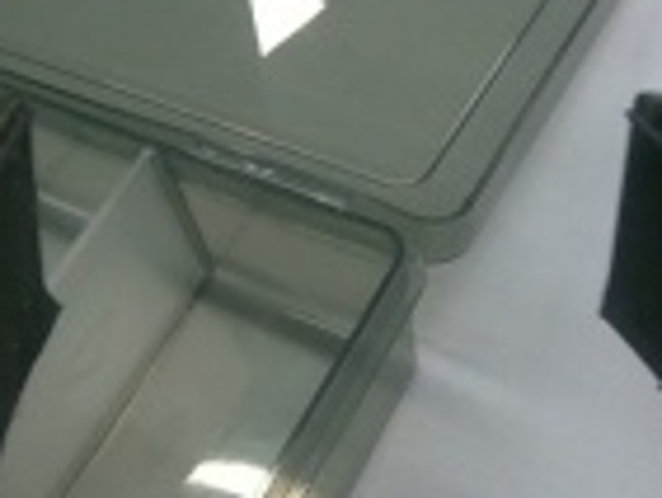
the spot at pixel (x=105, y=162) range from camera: 19.0 cm
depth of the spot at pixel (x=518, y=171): 21.2 cm
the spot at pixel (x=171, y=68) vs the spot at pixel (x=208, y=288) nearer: The spot at pixel (x=208, y=288)
